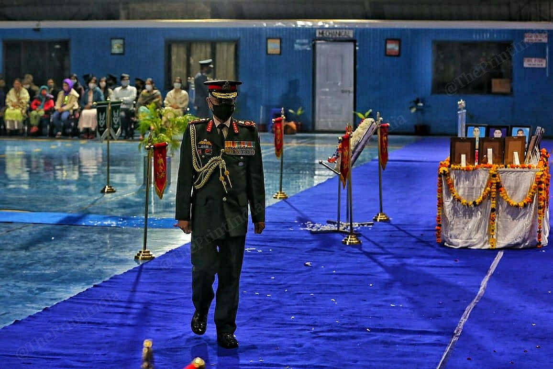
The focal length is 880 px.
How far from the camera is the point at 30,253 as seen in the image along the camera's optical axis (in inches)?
342

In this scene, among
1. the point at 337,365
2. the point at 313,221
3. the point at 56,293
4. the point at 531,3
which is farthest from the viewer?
the point at 531,3

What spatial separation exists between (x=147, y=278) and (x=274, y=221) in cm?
324

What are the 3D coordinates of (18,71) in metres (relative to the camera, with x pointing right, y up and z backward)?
(-8.37, 3.67, -28.55)

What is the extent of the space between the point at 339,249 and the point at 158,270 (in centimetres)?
200

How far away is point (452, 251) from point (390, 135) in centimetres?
1811

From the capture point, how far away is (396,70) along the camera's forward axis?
26719 millimetres

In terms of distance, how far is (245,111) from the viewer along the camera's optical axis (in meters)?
27.5

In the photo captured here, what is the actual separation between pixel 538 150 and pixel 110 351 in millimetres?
5733

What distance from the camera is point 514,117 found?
26.2 m

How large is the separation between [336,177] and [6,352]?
1029 centimetres

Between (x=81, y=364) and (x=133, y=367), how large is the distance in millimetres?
319

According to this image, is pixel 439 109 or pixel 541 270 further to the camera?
pixel 439 109

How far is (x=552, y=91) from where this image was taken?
85.8ft

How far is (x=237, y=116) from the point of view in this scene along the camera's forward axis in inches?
1077

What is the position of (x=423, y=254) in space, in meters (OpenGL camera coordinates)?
(1.43, -0.69, -8.59)

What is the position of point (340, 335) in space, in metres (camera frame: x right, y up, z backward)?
(0.43, -1.00, -5.84)

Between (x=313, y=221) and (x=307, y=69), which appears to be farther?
(x=307, y=69)

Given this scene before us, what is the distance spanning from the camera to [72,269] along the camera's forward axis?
7922 mm

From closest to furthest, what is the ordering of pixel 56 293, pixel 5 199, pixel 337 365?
1. pixel 337 365
2. pixel 56 293
3. pixel 5 199

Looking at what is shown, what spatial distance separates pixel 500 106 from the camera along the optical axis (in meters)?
26.2

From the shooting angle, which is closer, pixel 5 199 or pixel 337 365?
pixel 337 365

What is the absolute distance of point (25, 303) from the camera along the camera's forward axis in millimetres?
6711
